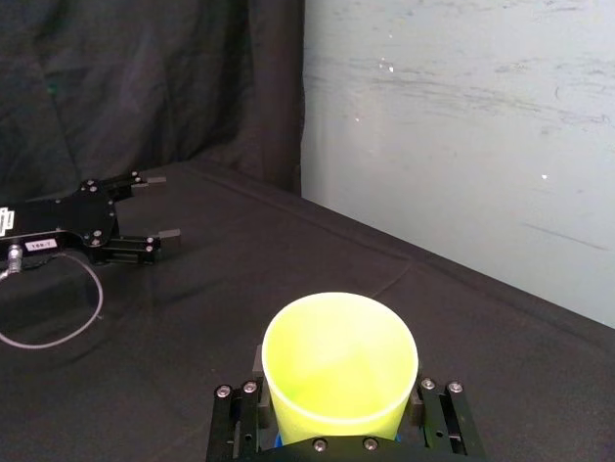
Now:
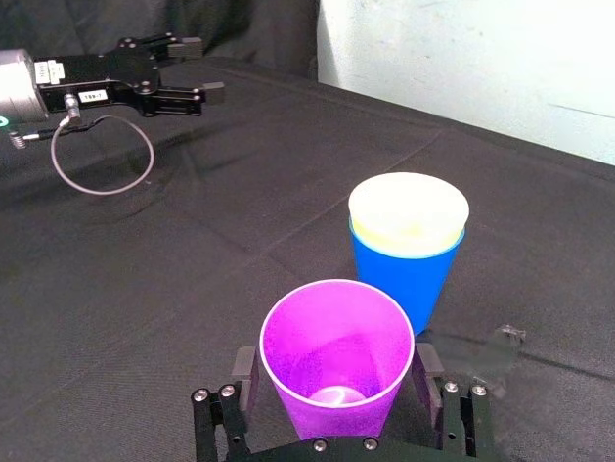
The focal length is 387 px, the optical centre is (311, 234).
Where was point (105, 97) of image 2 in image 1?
[54, 245]
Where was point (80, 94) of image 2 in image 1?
[27, 244]
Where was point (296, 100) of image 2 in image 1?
[271, 217]
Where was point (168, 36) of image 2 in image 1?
[133, 176]
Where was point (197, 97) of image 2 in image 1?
[149, 248]
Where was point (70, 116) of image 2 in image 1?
[10, 271]
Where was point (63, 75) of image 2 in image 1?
[11, 225]
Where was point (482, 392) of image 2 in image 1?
on the gripper
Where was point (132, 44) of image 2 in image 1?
[93, 187]
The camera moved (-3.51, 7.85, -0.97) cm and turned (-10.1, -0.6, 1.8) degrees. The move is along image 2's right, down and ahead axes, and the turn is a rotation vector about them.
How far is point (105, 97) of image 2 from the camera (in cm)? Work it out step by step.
Match in image 1: (54, 245)
Lens distortion: small
Without the rotation = (54, 245) rotated by (10.1, 0.6, -1.8) degrees = (57, 185)
Shift in y = 185 - 97 = 88 px
Pixels from centre = 185 - 234 = -49 px
Depth = (focal length · move down - pixels from centre · move ahead) / shift = (387 · 7.85 - (-49) · (-0.97)) / 88 = (3037.95 - 47.53) / 88 = 2990.42 / 88 = 34.0 cm
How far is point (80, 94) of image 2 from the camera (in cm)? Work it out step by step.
Match in image 1: (27, 244)
Lens distortion: small
Without the rotation = (27, 244) rotated by (10.1, 0.6, -1.8) degrees = (30, 184)
Shift in y = 184 - 94 = 90 px
Pixels from centre = 184 - 234 = -50 px
Depth = (focal length · move down - pixels from centre · move ahead) / shift = (387 · 7.85 - (-50) · (-0.97)) / 90 = (3037.95 - 48.5) / 90 = 2989.45 / 90 = 33.2 cm
